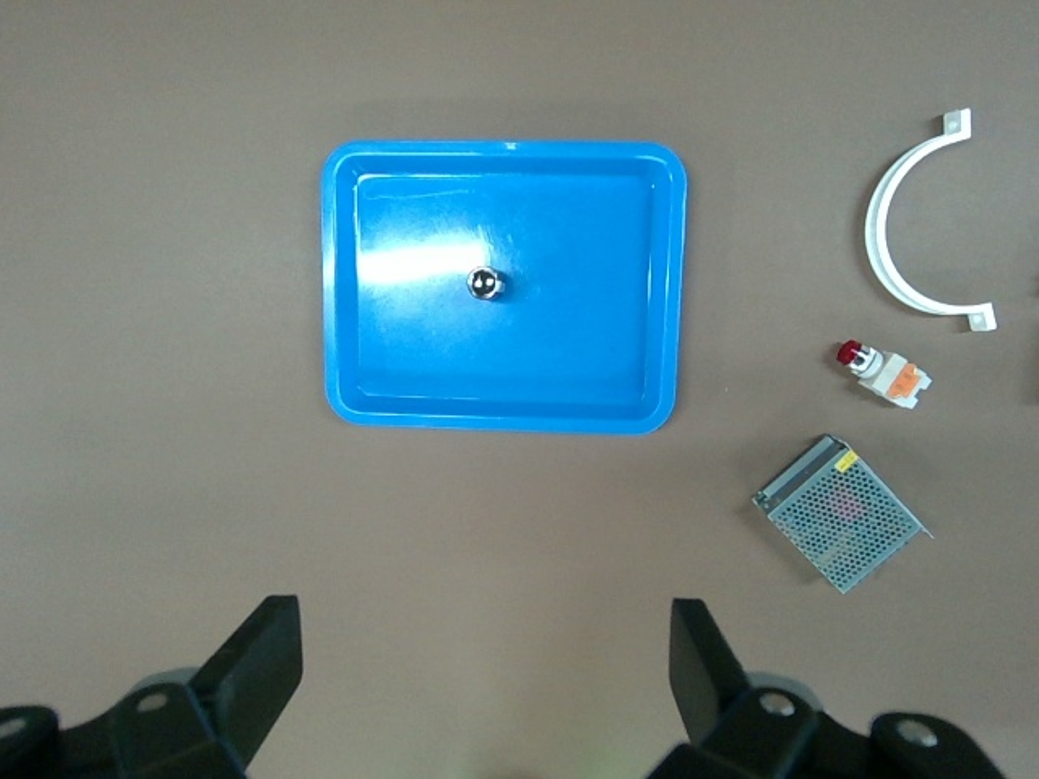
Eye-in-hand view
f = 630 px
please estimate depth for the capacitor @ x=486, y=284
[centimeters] 56.4 cm
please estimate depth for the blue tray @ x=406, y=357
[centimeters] 62.6 cm
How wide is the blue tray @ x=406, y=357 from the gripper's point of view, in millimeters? 336 mm
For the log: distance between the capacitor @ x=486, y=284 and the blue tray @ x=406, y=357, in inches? 4.7 in
